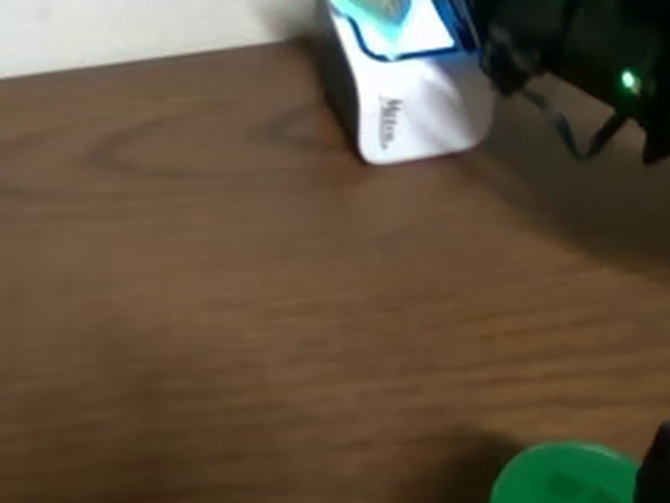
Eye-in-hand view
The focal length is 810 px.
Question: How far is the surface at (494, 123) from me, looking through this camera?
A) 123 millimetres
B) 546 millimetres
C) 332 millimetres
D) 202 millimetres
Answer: B

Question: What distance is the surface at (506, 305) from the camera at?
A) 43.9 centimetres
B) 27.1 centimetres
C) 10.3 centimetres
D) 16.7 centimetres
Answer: A

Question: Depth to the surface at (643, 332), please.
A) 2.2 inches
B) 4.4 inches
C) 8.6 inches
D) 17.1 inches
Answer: D

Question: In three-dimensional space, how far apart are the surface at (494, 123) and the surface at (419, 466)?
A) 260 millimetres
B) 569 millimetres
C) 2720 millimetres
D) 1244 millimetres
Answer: A

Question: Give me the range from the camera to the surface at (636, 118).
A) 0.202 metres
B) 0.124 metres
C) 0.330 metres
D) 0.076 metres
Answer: C

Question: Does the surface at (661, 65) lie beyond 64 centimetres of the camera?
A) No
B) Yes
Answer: A

